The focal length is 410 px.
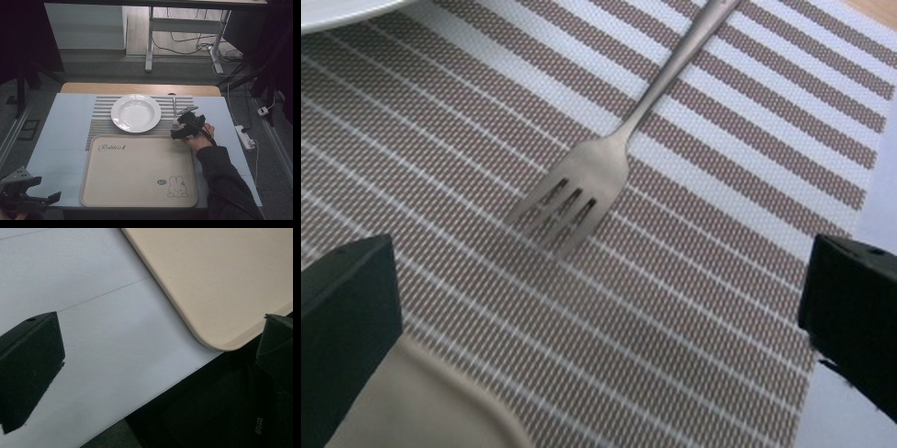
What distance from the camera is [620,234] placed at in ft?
0.448

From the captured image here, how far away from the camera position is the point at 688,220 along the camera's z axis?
0.146 metres

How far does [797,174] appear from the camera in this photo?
168mm

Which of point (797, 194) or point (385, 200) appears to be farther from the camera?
point (797, 194)

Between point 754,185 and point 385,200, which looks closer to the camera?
point 385,200

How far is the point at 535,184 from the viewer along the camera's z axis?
133mm

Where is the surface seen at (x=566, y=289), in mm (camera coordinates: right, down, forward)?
(-10, 20, 125)

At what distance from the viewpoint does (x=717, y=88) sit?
172mm

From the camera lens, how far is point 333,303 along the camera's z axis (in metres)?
0.061

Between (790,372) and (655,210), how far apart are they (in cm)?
6.8

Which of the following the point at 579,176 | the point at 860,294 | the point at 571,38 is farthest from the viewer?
the point at 571,38

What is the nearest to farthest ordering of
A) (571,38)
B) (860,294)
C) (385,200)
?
(860,294) < (385,200) < (571,38)

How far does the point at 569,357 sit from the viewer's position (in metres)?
0.119

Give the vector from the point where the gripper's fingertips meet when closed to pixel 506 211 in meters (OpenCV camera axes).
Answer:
(-0.028, -0.010, 0.015)

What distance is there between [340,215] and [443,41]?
7.3 centimetres

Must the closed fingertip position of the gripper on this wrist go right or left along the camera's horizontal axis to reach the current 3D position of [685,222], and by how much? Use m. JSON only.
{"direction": "right", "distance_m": 0.032}

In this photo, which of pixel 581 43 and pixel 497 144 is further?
pixel 581 43

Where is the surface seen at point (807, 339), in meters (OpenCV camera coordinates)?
(0.070, 0.039, 0.144)

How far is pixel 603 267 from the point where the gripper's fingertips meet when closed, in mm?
20

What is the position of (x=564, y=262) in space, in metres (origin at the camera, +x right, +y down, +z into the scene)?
(-0.011, 0.012, 0.128)

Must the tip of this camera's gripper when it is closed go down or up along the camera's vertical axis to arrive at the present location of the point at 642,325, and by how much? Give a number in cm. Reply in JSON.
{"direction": "down", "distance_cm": 2.5}

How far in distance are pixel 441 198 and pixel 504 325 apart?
0.144 feet

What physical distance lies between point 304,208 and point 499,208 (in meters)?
0.057

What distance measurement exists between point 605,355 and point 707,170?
0.078m

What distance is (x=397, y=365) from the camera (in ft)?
0.330

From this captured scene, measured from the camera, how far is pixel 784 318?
0.144m

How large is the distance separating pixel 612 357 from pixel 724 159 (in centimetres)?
8.7
